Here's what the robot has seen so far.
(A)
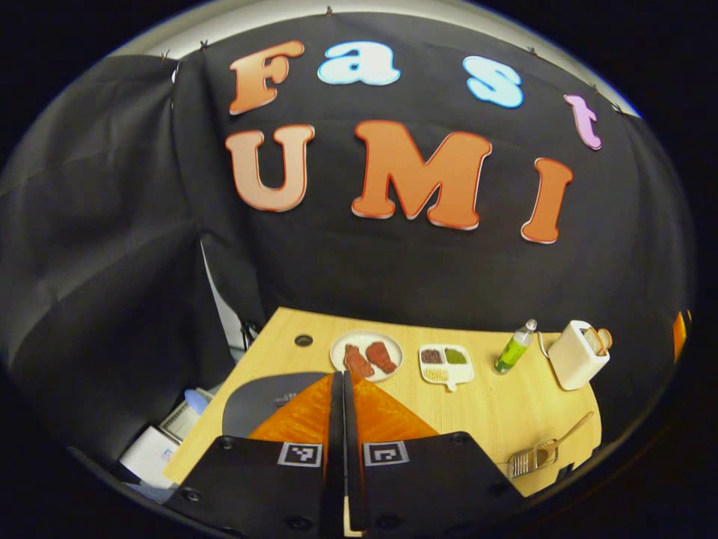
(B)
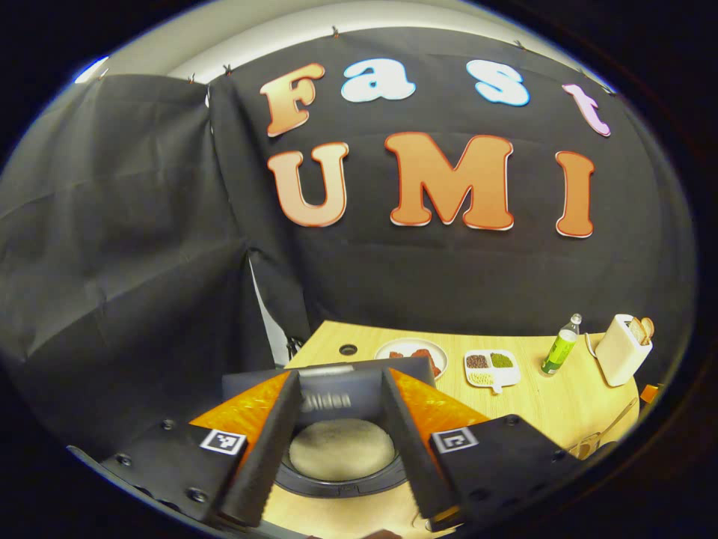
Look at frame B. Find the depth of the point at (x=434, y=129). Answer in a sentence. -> The camera is separated from the point at (x=434, y=129) by 20.2 inches.
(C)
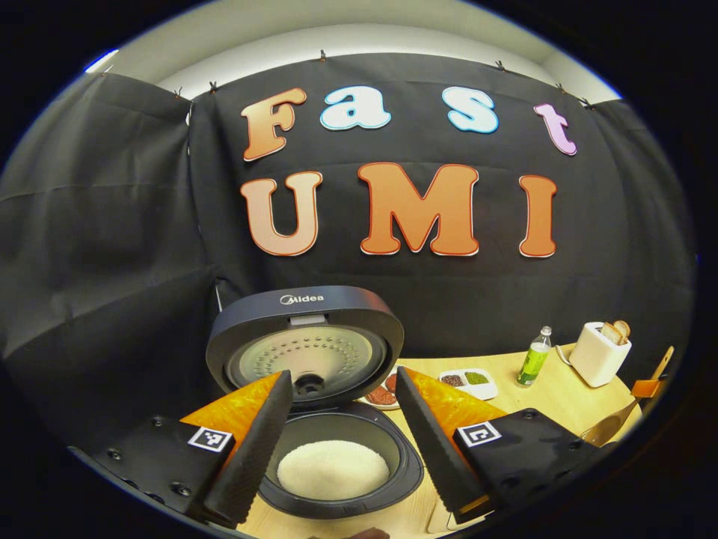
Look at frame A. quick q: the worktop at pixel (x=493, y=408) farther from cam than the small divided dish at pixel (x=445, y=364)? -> No.
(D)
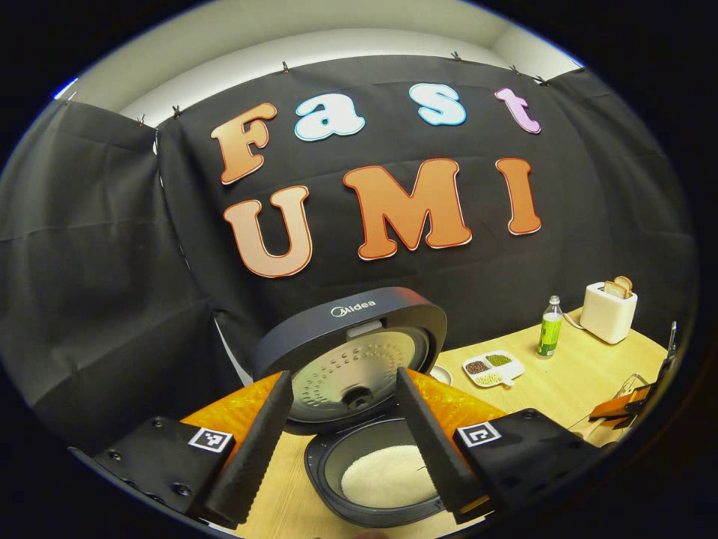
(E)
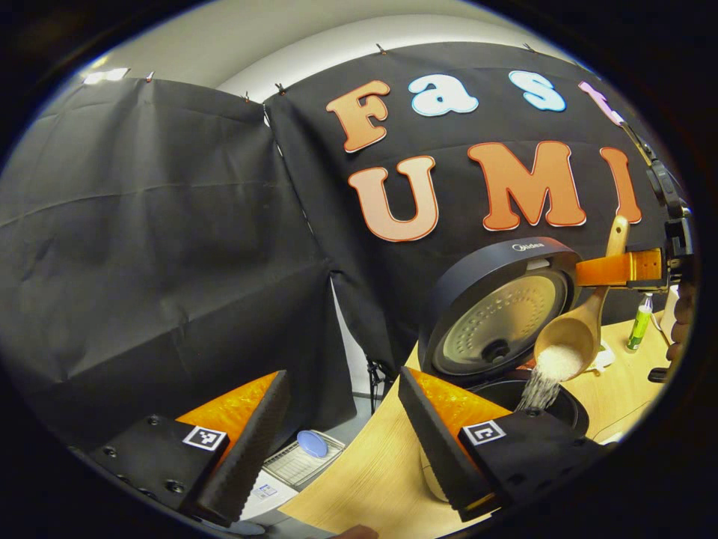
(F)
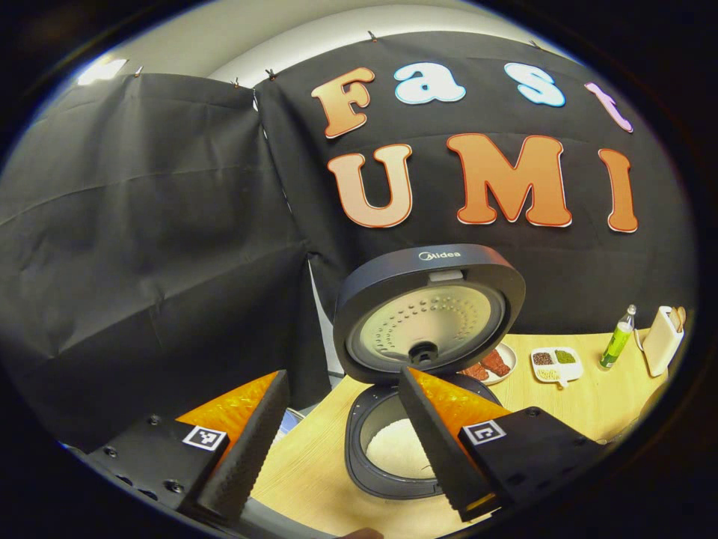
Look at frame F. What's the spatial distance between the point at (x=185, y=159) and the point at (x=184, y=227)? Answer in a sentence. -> Measured point to point, the point at (x=185, y=159) and the point at (x=184, y=227) are 10.6 inches apart.
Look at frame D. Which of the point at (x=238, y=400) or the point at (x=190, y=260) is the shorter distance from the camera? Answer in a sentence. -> For the point at (x=238, y=400) versus the point at (x=190, y=260), closer to the camera is the point at (x=238, y=400).
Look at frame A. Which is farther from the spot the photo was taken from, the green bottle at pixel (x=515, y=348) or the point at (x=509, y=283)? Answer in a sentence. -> Of the green bottle at pixel (x=515, y=348) and the point at (x=509, y=283), the one sitting further away is the point at (x=509, y=283).
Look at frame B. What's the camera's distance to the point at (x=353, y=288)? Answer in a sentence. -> The distance between the lens and the point at (x=353, y=288) is 32.8 inches.
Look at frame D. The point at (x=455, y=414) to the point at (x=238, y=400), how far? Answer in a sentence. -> The straight-line distance between the point at (x=455, y=414) and the point at (x=238, y=400) is 4.2 inches.
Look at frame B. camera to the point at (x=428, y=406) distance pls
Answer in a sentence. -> Along the camera's viewing axis, the point at (x=428, y=406) is 3.5 inches out.
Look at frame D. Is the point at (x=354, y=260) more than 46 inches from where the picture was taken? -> No.
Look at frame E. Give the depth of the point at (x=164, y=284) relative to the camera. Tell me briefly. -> The camera depth at the point at (x=164, y=284) is 16.8 inches.
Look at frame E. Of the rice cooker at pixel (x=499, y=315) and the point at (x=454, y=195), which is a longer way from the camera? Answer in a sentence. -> From the camera's viewpoint, the farther of the rice cooker at pixel (x=499, y=315) and the point at (x=454, y=195) is the point at (x=454, y=195).
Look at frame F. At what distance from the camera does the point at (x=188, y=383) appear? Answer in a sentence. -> From the lens, the point at (x=188, y=383) is about 20.6 inches away.
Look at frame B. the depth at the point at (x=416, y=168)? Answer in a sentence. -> The distance between the lens and the point at (x=416, y=168) is 22.7 inches.
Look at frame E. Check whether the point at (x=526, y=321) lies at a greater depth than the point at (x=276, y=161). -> No.
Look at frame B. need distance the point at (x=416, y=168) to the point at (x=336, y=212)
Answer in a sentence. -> A straight line from the point at (x=416, y=168) to the point at (x=336, y=212) would be 11.9 inches long.
